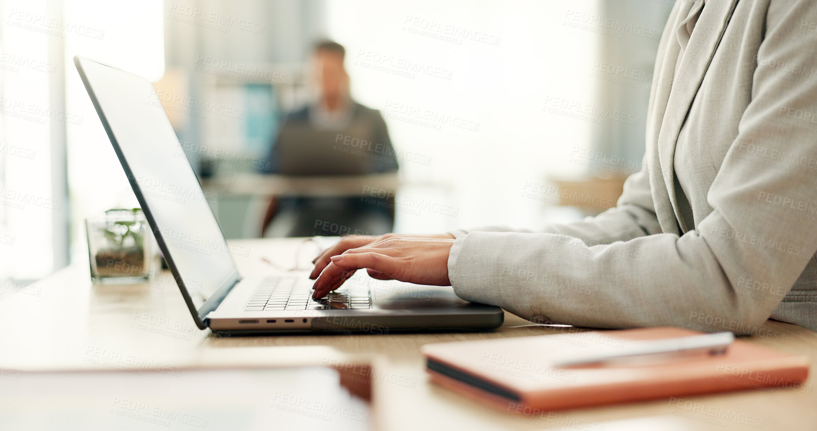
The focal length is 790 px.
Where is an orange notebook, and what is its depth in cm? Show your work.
Location: (605, 380)
Endpoints: (429, 369), (808, 369)
Span in the image = 808 − 429 = 379 px
True span ≈ 23.5 cm
Depth = focal length × true span ÷ span in the image = 790 × 23.5 ÷ 379 = 49.0 cm
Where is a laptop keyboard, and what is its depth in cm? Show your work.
Location: (303, 297)
Endpoints: (252, 295), (370, 299)
Span in the image = √((370 − 252)² + (299 − 295)²) = 118 px
True span ≈ 10.6 cm
Depth = focal length × true span ÷ span in the image = 790 × 10.6 ÷ 118 = 71.0 cm
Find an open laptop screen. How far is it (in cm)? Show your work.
Location: (163, 184)
Endpoints: (101, 63), (219, 299)
Span in the image = √((219 − 101)² + (299 − 63)²) = 264 px
True span ≈ 23.1 cm
Depth = focal length × true span ÷ span in the image = 790 × 23.1 ÷ 264 = 69.1 cm
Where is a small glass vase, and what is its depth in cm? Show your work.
Location: (121, 248)
Endpoints: (105, 211), (137, 282)
Span in the image = √((137 − 105)² + (282 − 211)²) = 78 px
True span ≈ 8.5 cm
Depth = focal length × true span ÷ span in the image = 790 × 8.5 ÷ 78 = 86.1 cm
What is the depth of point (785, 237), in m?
0.58
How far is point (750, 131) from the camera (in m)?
0.60
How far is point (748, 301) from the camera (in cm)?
59.2
